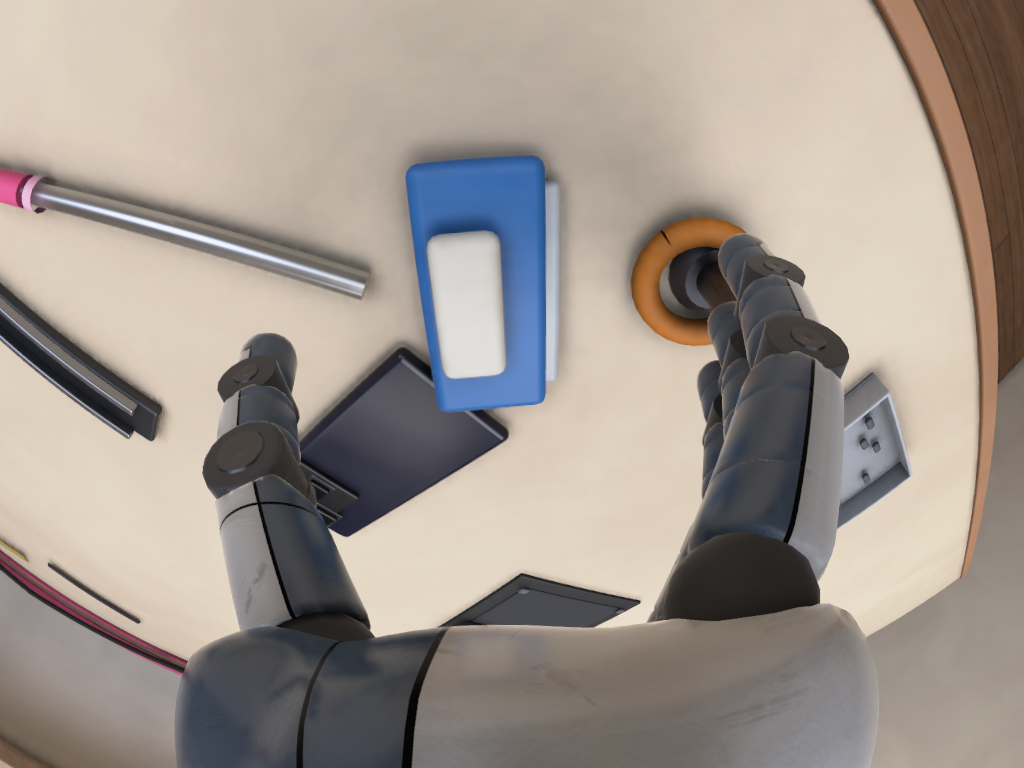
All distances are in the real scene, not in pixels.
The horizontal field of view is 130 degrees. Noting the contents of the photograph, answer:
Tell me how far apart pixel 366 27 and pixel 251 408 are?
0.429 ft

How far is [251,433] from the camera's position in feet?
0.295

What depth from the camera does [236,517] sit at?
72 millimetres

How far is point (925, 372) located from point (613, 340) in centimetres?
24.0

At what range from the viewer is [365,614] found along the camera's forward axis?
0.069m

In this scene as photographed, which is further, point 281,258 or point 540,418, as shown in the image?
point 540,418

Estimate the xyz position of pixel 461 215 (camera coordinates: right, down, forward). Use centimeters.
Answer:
(-1.8, -6.0, 15.2)

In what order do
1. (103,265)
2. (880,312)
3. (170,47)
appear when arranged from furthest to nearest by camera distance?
(880,312), (103,265), (170,47)

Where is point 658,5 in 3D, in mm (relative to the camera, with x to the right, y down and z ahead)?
(51, -131, 112)

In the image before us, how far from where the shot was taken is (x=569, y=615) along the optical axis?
1.276 feet

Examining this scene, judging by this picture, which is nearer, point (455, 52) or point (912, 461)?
point (455, 52)

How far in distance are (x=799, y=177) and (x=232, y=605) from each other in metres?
0.625

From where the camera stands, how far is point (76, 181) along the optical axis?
130 millimetres

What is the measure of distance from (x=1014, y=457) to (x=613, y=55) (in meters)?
2.506

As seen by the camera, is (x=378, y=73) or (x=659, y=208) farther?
(x=659, y=208)

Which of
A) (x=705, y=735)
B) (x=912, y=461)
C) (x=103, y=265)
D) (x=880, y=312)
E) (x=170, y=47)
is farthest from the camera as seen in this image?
(x=912, y=461)

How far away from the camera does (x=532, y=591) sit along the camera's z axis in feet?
1.148

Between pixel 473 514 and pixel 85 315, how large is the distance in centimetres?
27.6

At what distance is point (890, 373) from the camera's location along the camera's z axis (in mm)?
219

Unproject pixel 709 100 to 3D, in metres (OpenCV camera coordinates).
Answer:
(0.073, -0.105, 0.134)

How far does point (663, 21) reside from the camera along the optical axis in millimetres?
116

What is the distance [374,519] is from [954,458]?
529 mm

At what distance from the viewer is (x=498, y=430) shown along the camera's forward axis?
0.226m
